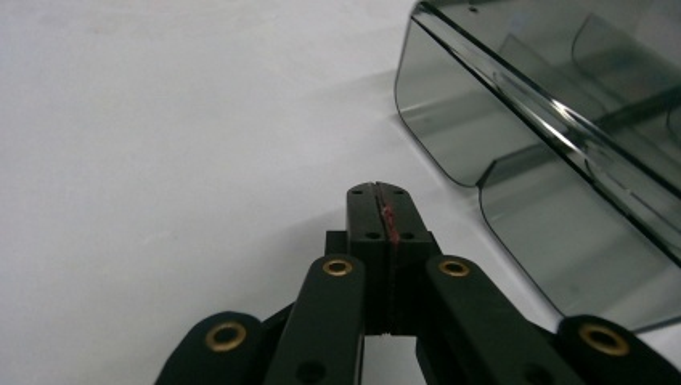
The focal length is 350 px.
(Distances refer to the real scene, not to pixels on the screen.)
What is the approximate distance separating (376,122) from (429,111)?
27 mm

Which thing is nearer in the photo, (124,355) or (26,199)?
(124,355)

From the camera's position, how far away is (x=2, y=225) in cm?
11.6

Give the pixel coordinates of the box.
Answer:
(522,121)

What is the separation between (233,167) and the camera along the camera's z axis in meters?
0.138

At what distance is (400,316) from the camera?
7.9 centimetres

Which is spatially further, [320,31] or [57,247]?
[320,31]

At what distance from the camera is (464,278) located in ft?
0.224

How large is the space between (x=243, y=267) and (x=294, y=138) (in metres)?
0.061

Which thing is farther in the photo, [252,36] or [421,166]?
[252,36]

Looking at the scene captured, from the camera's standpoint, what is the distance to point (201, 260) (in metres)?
0.115

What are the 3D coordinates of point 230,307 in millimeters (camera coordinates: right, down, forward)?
(-34, 35, 108)

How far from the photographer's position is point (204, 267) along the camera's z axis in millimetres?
114

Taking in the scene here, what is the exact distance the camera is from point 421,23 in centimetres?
12.8

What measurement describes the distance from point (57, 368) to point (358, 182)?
0.109 metres

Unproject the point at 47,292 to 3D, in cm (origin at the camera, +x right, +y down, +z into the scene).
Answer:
(-8.9, 3.0, 10.5)

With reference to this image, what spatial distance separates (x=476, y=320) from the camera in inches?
2.26
